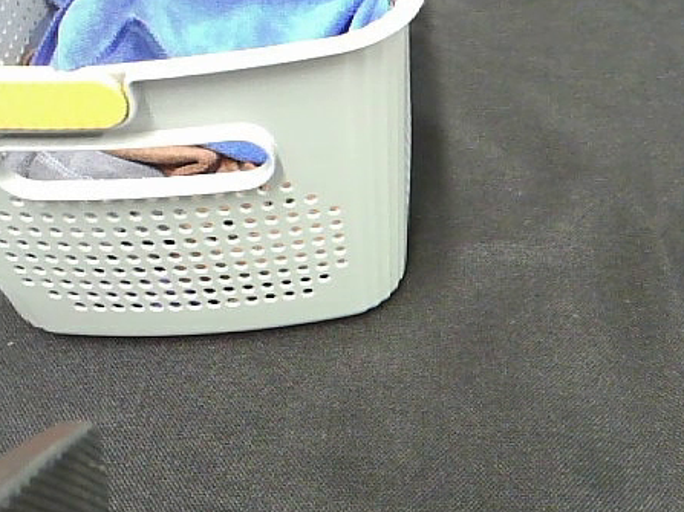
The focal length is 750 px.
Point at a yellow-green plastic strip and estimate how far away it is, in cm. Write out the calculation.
Position in the image: (22, 104)
Endpoints: (25, 132), (26, 68)
Size in the image = √((26 - 25)² + (132 - 68)²) = 64 px
Actual size ≈ 2.6 cm
Depth = focal length × actual size / size in the image = 750 × 2.6 / 64 = 30.5 cm
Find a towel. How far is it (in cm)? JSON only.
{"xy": [211, 0], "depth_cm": 52.3}
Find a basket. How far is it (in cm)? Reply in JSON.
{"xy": [227, 236], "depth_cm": 36.8}
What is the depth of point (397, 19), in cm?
30.5
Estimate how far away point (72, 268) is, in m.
0.38
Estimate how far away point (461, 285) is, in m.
0.47
